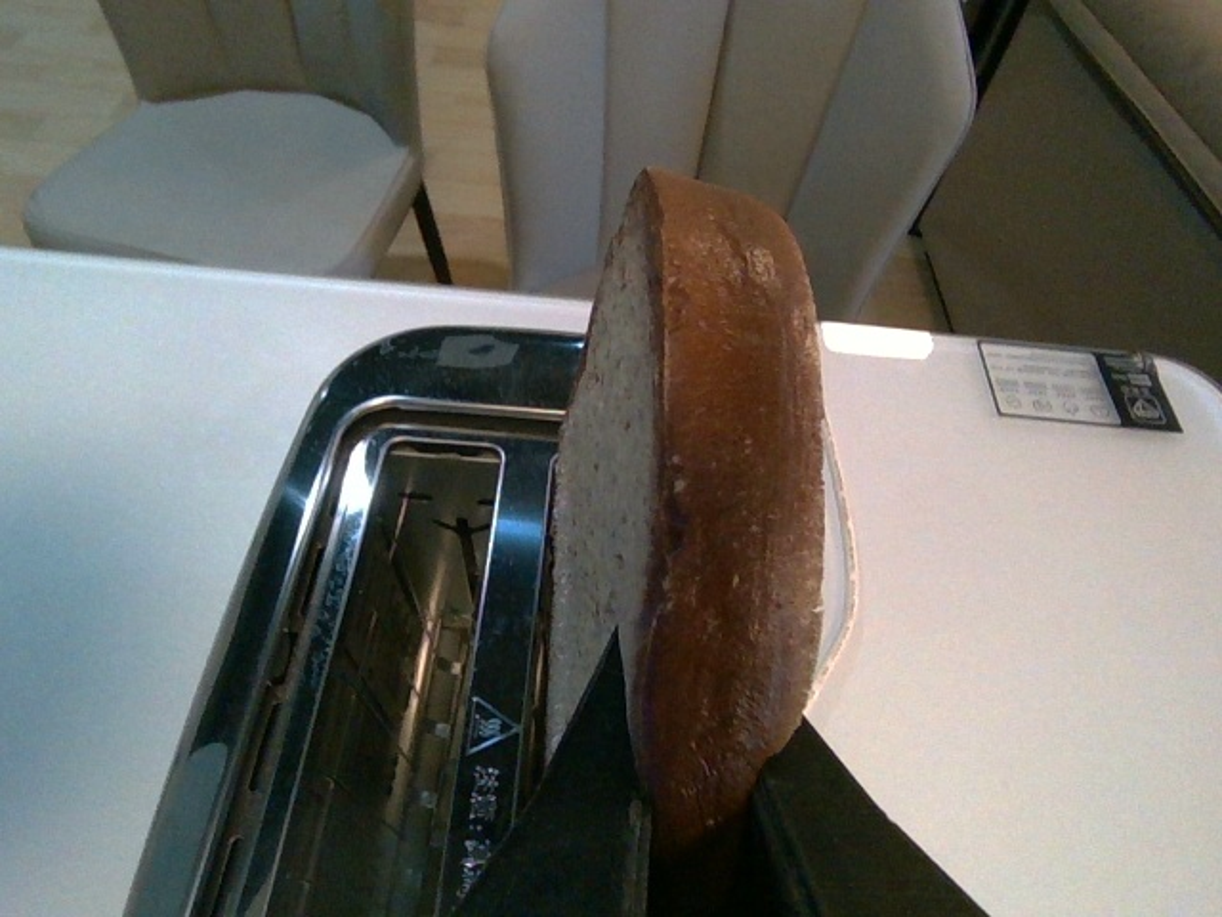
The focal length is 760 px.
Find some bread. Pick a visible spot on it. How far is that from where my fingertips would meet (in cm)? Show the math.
Where the fingertips would meet: pixel (671, 638), depth: about 10.0 cm
Bread: pixel (690, 469), depth: about 7.1 cm
Forward = object depth - fingertip depth = 7.1 - 10.0 = -2.9 cm
Right of the fingertips: about -0.1 cm
Down from the fingertips: about -2.2 cm
Distance = sqrt(forward^2 + right^2 + down^2) = sqrt((-2.9)^2 + (-0.1)^2 + (-2.2)^2) = 3.6 cm
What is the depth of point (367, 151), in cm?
109.7
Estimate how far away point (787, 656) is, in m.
0.07
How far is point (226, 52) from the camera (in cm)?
113.2
